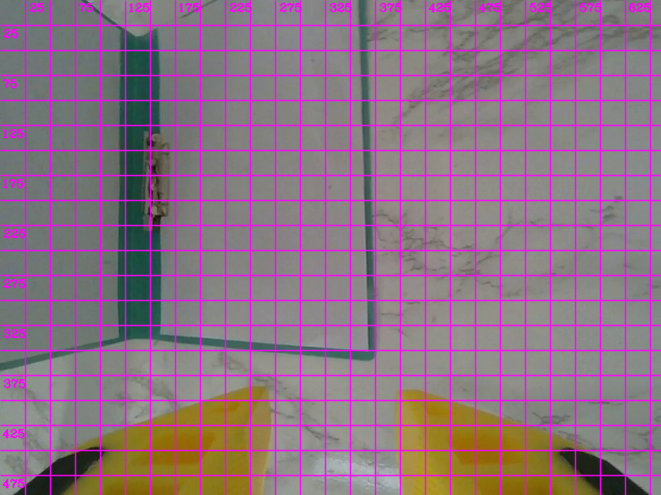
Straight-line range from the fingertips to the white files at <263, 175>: 0.259 m.
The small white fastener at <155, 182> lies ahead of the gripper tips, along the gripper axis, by 0.304 m.
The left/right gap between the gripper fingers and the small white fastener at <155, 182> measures 0.169 m to the left.
